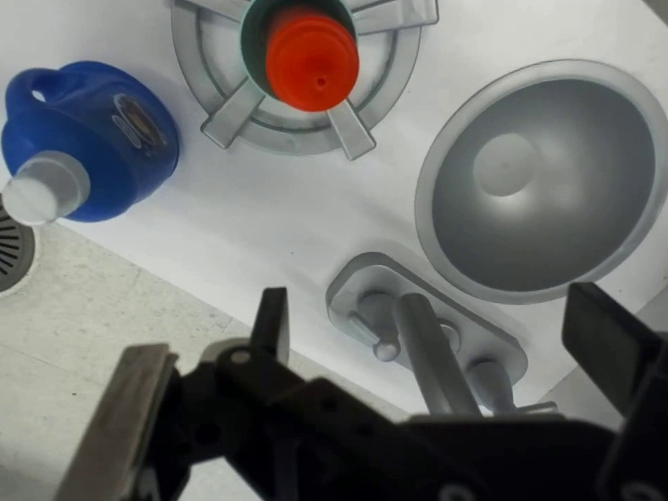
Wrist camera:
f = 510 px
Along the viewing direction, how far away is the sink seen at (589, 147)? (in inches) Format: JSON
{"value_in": 13.3}
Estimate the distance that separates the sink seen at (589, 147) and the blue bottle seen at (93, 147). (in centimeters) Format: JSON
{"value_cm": 29.7}
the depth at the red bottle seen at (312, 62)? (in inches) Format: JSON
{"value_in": 8.5}
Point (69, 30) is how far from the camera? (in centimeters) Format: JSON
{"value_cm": 29.2}
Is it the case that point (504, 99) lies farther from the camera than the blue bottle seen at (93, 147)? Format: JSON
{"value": true}
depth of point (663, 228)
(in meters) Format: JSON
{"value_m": 0.357}
